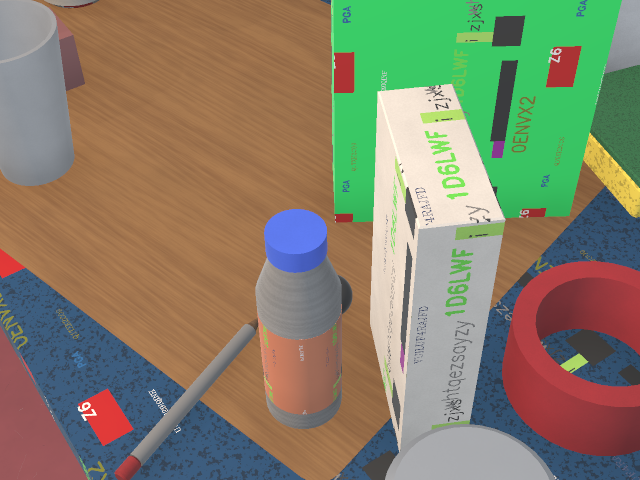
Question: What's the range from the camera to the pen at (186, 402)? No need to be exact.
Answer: Approx. 21 in

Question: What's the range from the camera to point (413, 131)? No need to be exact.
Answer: Approx. 17 in

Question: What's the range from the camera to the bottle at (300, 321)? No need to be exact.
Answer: Approx. 18 in

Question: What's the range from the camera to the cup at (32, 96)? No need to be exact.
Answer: Approx. 24 in

